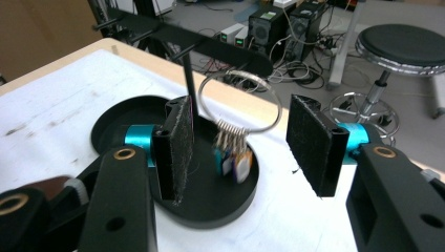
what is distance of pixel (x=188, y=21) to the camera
Approx. 2.31 m

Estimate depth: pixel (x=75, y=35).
Approx. 1.74 m

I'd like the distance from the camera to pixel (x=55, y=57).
Approx. 1.69 m

